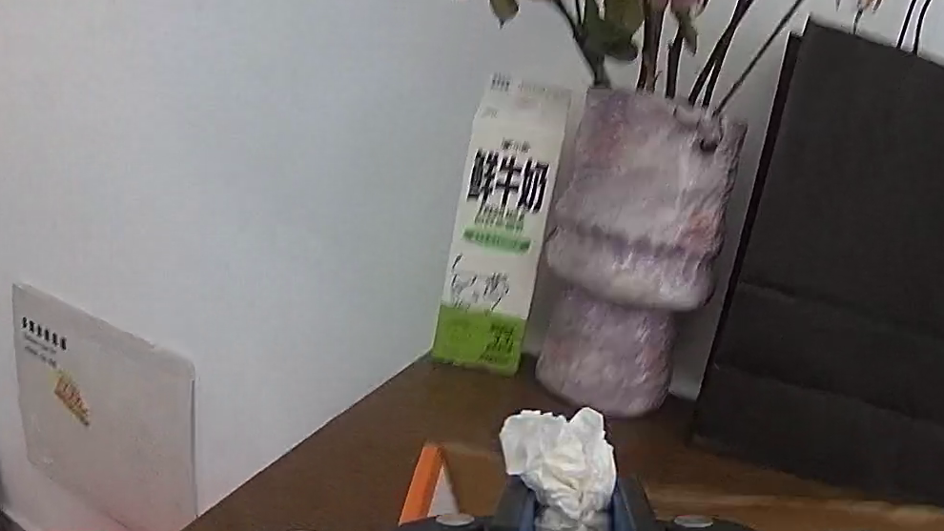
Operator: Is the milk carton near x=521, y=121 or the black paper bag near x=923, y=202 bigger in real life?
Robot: black paper bag
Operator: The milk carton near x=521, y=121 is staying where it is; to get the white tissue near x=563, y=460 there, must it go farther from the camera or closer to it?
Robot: farther
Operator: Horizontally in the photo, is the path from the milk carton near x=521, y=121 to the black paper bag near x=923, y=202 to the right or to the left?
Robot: right
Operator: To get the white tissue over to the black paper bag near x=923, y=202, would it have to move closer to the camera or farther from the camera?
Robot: farther
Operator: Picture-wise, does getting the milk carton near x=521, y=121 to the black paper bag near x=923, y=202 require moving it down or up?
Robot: down
